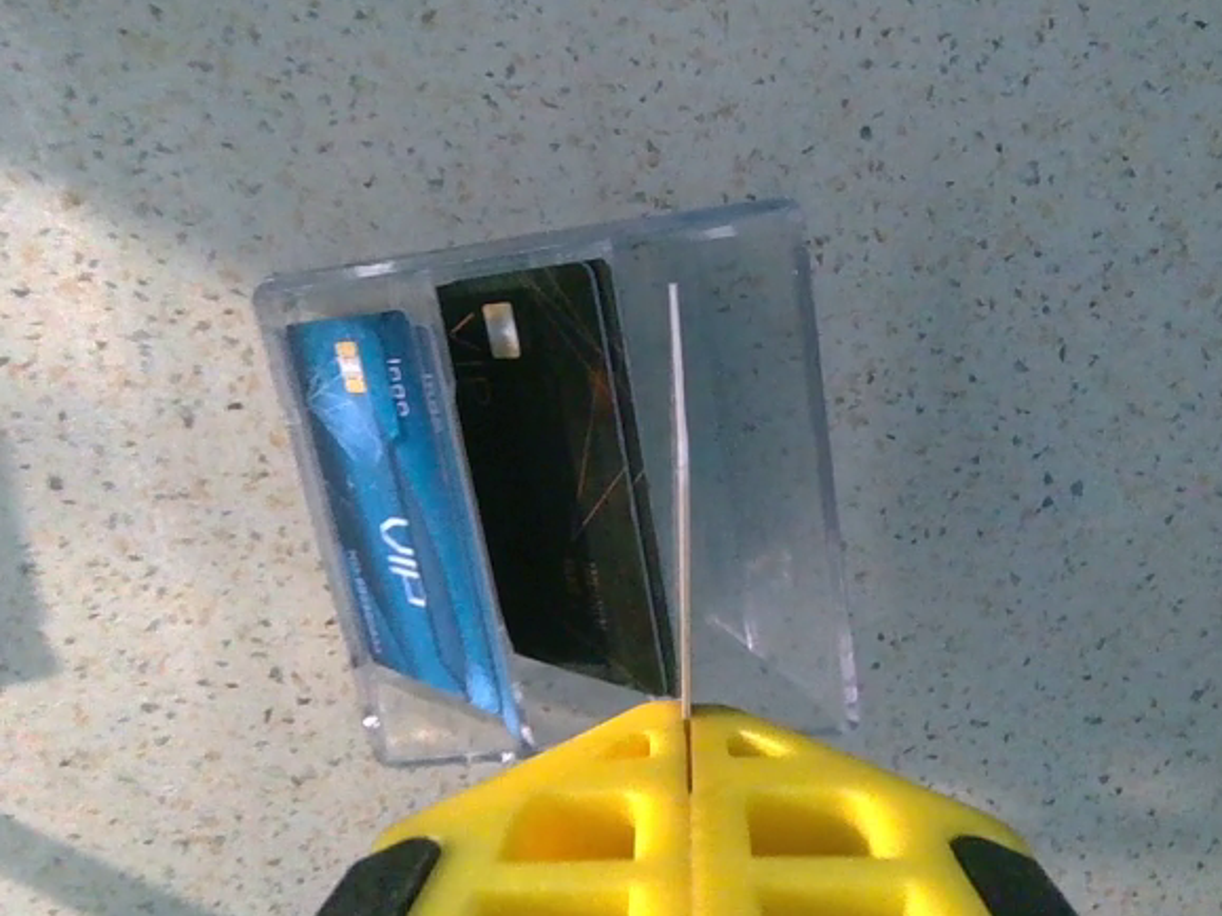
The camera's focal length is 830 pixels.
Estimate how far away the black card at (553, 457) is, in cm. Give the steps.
Actual size ≈ 8.4 cm
Opposite edges: (521, 270), (591, 674)
Apparent size = sqrt((591 - 521)^2 + (674 - 270)^2) = 410 px
Depth = focal length * actual size / apparent size = 830 * 8.4 / 410 = 17.0 cm
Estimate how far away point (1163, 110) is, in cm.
20.2
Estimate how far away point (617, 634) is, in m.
0.166
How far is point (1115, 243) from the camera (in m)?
0.208
